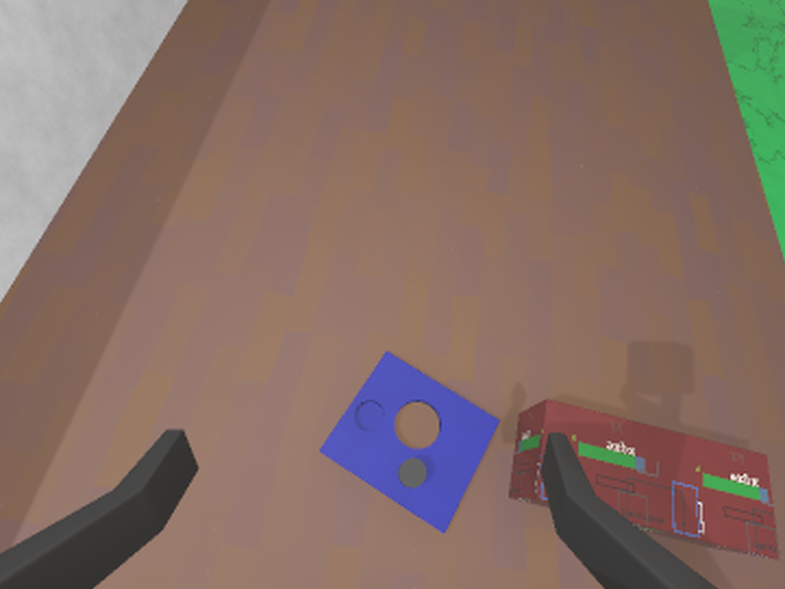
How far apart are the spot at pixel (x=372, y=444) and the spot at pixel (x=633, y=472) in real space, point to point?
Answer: 20.8 cm
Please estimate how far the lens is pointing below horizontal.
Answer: 65°
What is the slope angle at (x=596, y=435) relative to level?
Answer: 0°
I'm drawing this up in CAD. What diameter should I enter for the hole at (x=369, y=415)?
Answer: 2.7 cm
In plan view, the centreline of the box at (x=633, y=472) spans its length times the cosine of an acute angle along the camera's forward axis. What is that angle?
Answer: 80°
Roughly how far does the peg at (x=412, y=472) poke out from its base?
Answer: 1.5 cm
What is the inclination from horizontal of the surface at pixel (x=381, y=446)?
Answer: 0°
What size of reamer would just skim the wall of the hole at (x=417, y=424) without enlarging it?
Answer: 4.2 cm
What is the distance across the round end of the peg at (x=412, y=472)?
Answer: 2.2 cm
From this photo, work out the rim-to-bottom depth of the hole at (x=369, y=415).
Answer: 0.7 cm
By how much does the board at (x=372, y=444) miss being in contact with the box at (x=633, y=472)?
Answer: 1.9 cm
